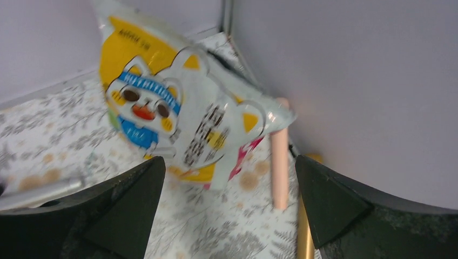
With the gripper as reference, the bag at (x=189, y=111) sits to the left.
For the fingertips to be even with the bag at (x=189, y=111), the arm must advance 5.1 in.
